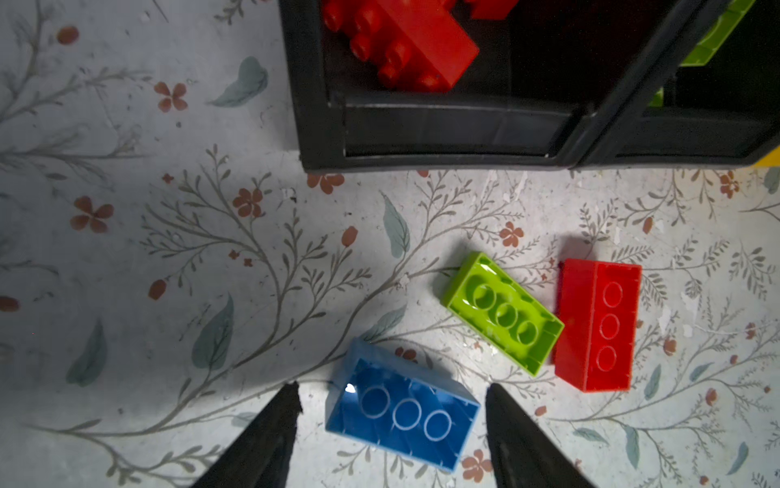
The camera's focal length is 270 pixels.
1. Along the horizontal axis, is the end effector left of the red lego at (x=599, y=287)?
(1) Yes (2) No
(1)
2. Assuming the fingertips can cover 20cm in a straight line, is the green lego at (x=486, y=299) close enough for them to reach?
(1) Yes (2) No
(1)
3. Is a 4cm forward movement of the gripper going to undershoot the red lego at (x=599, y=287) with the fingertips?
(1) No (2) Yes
(2)
